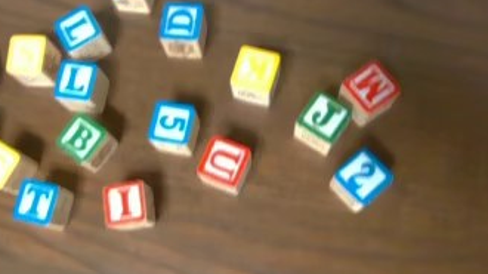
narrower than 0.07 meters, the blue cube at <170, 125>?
Yes

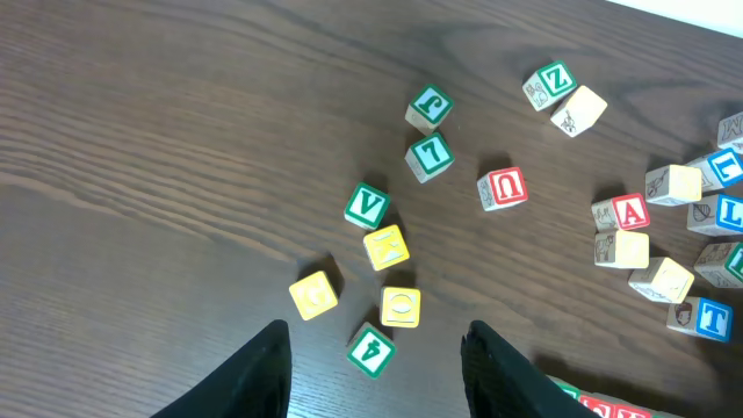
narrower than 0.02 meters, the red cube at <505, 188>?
No

